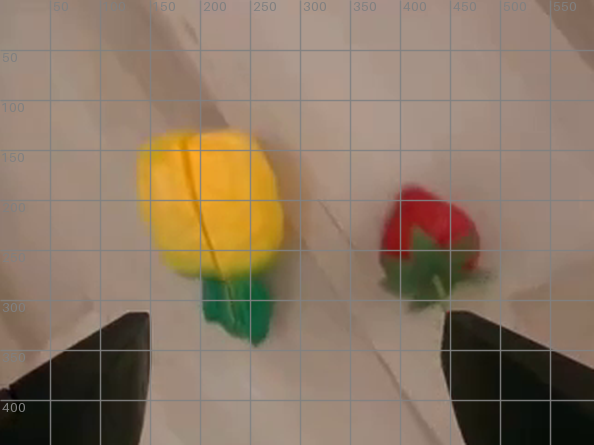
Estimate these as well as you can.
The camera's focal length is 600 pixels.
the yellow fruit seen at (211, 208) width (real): 44 mm
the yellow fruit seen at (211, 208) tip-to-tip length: 68 mm
